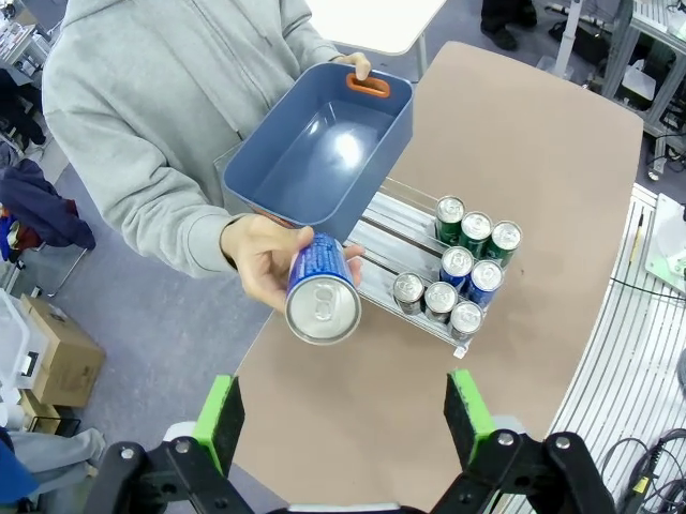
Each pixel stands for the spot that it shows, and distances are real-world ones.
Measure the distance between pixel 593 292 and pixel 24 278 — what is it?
3.33m

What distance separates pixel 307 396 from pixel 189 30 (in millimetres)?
675

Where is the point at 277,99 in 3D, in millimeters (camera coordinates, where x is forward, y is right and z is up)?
(634, -119, 283)

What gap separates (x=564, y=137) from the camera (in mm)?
783

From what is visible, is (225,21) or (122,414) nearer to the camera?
(225,21)

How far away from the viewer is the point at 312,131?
63.9 cm

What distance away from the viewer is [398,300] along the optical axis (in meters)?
0.64

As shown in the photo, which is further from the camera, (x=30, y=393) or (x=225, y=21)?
(x=30, y=393)

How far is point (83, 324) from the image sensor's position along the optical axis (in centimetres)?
194.8

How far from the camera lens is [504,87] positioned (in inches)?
33.85

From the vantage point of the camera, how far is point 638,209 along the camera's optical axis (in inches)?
32.52

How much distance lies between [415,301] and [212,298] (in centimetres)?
144.2

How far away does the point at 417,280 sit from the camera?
629 millimetres

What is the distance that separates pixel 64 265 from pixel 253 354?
2.20 m

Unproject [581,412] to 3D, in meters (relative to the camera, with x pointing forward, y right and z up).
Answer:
(0.703, 0.531, -0.345)

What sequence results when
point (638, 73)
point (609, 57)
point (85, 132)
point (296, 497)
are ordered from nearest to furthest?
point (85, 132), point (296, 497), point (638, 73), point (609, 57)

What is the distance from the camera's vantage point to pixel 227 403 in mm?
123

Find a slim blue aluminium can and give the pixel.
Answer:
(319, 290)
